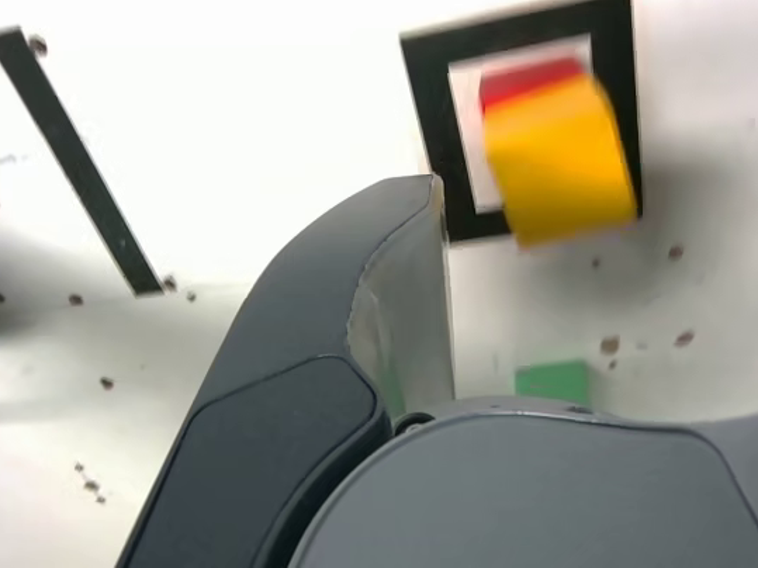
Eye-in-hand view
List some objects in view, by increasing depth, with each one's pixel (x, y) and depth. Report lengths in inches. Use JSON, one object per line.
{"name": "yellow and red block", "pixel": [556, 155], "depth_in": 7.1}
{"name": "green block", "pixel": [570, 381], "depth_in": 12.2}

